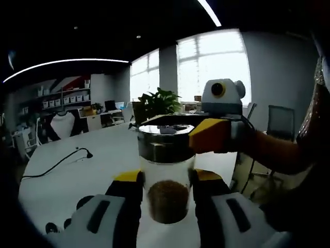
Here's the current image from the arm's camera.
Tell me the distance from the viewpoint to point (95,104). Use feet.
8.6 ft.
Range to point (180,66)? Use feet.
8.2 ft.
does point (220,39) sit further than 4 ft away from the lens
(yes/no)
Yes.
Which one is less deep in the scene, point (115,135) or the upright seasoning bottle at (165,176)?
The upright seasoning bottle at (165,176).
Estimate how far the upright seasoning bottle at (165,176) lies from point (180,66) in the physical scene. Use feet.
9.4 ft.
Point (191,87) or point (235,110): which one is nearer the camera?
Point (235,110).
